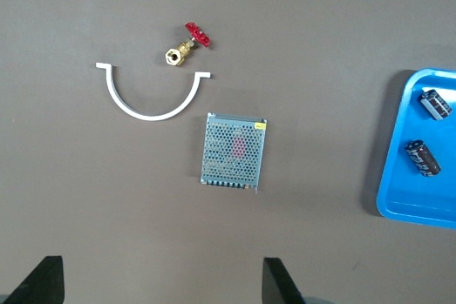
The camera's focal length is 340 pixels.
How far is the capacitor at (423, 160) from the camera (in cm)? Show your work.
Physical span ≈ 6.8 cm
Edge pixels: (411, 141), (433, 175)
Apparent span = √((433 − 411)² + (175 − 141)²) = 40 px
Depth = focal length × physical span / apparent span = 340 × 6.8 / 40 = 57.8 cm
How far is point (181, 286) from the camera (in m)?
0.667
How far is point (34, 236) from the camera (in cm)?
66.6
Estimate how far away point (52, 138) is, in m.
0.630
